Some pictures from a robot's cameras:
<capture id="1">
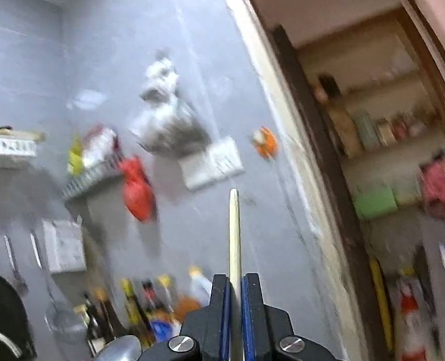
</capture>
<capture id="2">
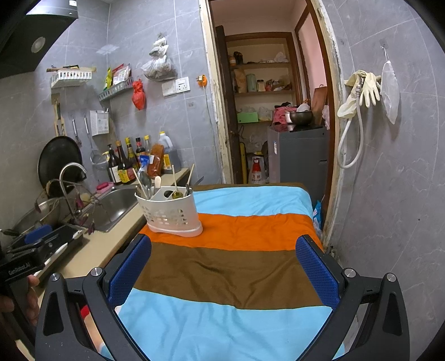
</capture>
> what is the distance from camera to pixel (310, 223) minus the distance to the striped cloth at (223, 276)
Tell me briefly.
Close to 13 centimetres.
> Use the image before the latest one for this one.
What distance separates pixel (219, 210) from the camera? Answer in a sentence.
The camera is 83 centimetres from pixel (219, 210).
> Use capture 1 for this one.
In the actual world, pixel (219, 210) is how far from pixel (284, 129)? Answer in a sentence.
They're about 27 centimetres apart.
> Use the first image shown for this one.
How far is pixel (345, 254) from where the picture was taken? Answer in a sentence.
The camera is 73 centimetres from pixel (345, 254).
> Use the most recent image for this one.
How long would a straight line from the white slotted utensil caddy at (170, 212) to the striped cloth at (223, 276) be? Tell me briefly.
Around 21 centimetres.
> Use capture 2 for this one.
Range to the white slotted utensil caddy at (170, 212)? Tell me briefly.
About 43 centimetres from the camera.
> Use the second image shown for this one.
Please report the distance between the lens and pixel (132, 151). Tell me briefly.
Depth: 99 centimetres.
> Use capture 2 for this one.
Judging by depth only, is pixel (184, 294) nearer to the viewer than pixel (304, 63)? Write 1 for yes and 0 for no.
1
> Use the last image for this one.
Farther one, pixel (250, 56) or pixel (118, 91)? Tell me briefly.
Farther: pixel (250, 56)
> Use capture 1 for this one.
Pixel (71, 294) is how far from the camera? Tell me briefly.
89 centimetres.
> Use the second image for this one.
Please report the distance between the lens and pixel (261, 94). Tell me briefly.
Maybe 202 centimetres.
